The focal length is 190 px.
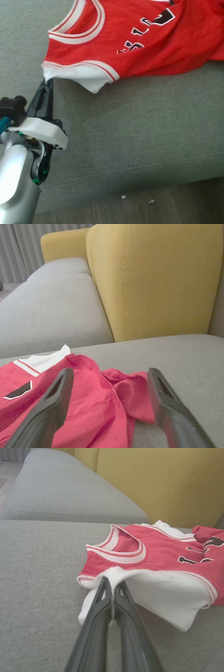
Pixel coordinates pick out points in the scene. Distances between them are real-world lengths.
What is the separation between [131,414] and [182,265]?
42.2cm

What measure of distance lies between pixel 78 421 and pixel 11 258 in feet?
12.39

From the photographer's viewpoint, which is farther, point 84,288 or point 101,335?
point 84,288

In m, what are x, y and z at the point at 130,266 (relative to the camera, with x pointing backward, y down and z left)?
(-0.505, -0.175, -0.048)

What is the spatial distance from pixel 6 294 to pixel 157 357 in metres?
2.92

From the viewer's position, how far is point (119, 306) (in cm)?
57.2

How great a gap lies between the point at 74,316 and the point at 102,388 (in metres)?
0.49

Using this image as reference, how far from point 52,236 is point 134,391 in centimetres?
280.2

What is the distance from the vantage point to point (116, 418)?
21.2cm

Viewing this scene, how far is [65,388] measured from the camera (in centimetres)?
9.0

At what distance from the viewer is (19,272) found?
3.41m

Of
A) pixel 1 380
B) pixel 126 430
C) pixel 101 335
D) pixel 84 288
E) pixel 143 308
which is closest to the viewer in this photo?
pixel 126 430

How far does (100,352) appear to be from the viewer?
439 mm

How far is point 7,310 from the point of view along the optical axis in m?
0.82

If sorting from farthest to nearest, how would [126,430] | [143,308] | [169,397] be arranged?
[143,308] → [126,430] → [169,397]

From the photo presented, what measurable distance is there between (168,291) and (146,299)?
0.206 ft

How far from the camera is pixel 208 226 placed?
484 mm

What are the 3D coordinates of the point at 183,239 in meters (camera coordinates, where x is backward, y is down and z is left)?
(-0.485, -0.232, -0.174)

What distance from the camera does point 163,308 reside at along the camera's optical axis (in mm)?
555

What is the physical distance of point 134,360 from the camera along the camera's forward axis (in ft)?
1.27

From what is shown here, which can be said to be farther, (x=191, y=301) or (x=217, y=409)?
(x=191, y=301)

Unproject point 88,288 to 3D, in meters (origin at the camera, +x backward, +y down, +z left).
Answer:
(-1.091, -0.264, 0.130)
